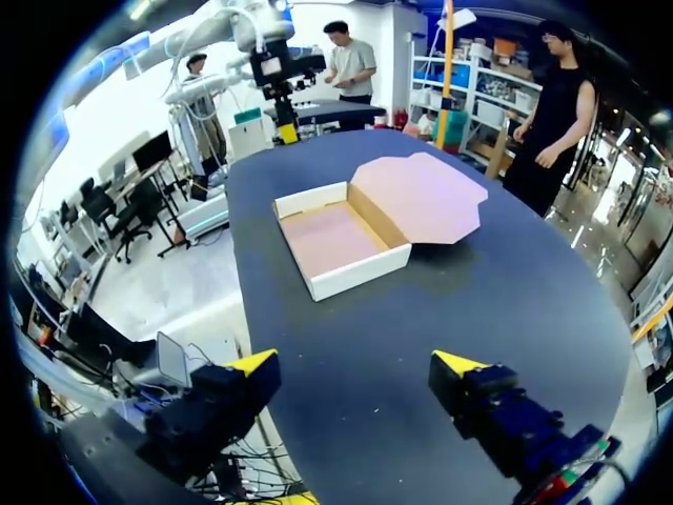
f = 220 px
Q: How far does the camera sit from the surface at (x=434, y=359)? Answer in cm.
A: Maybe 10.2 centimetres.
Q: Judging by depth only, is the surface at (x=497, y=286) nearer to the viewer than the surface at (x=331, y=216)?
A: Yes.
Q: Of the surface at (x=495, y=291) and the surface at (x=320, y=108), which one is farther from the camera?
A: I'd go with the surface at (x=320, y=108).
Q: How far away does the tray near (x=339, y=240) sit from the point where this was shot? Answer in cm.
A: About 35.2 centimetres from the camera.
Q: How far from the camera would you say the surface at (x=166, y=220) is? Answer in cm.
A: The camera is 185.6 centimetres from the surface at (x=166, y=220).
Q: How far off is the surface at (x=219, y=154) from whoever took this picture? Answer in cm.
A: I'd say 155.1 centimetres.
